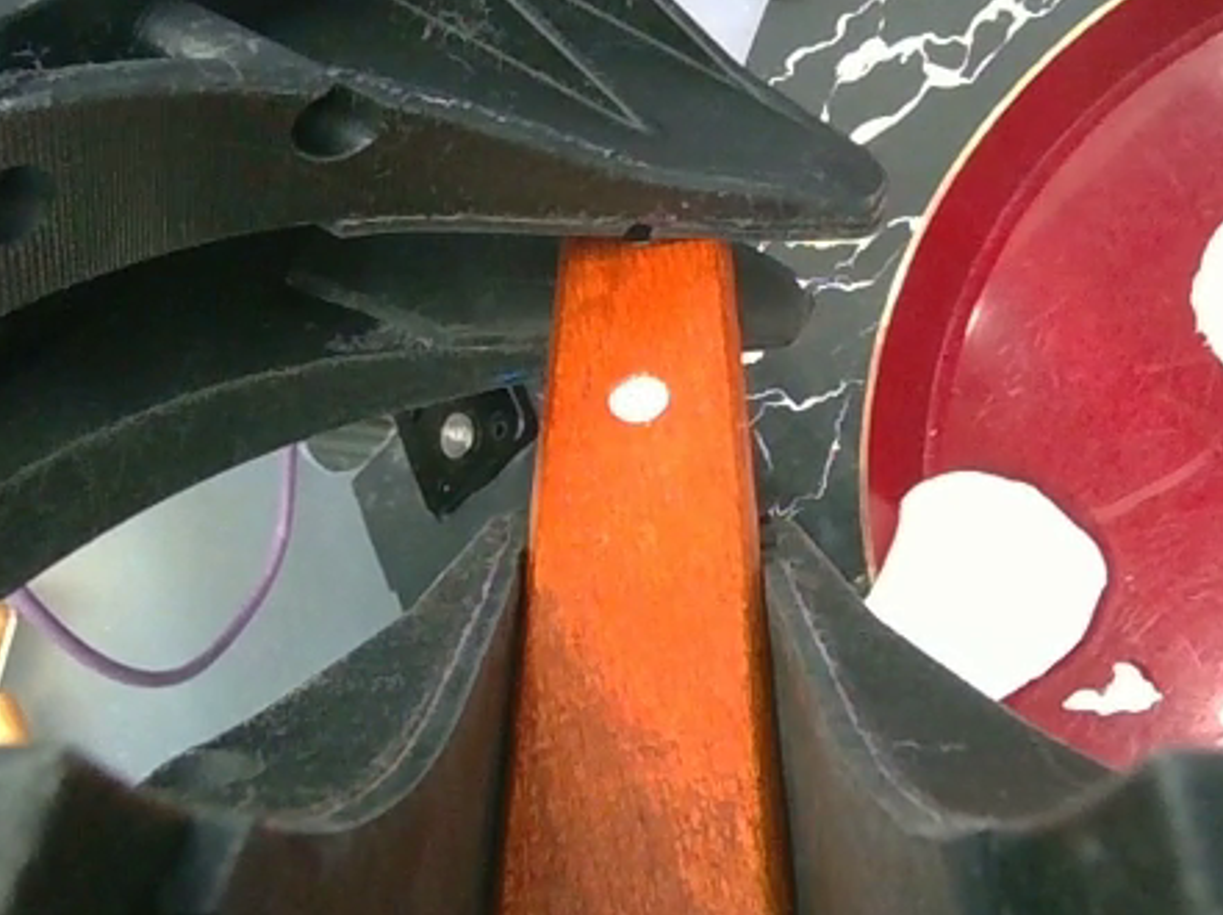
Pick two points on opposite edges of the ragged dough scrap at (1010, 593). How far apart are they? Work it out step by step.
Actual size ≈ 6.4 cm
Edge pixels: (899, 510), (1076, 643)
Size in the image = √((1076 - 899)² + (643 - 510)²) = 221 px
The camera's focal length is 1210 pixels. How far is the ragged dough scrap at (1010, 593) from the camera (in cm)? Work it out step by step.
Depth = focal length · actual size / size in the image = 1210 · 6.4 / 221 = 35.0 cm
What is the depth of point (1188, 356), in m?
0.34
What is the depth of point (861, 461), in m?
0.38
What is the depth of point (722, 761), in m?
0.10
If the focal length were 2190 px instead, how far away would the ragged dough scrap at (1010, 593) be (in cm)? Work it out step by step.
Depth = focal length · actual size / size in the image = 2190 · 6.4 / 221 = 63.4 cm
